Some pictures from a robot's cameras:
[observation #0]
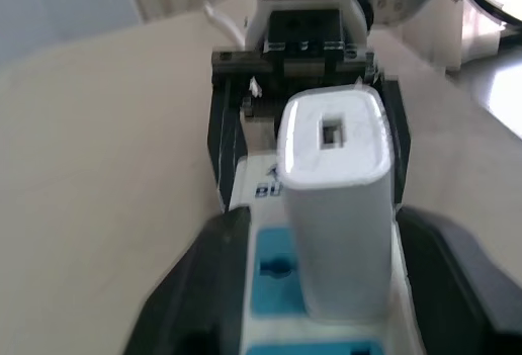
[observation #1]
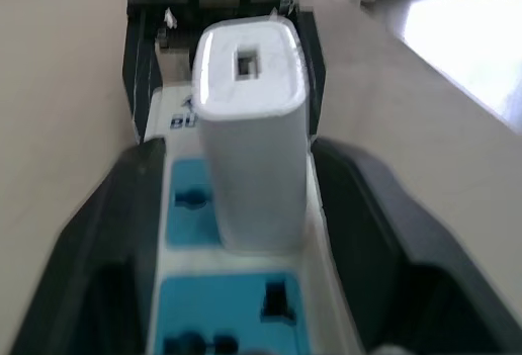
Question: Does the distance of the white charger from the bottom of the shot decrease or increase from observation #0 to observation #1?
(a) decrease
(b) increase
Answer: b

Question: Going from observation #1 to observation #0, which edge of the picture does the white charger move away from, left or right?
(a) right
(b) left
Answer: b

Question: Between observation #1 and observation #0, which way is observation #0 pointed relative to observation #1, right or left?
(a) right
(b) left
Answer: b

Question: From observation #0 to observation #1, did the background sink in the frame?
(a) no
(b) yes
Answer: a

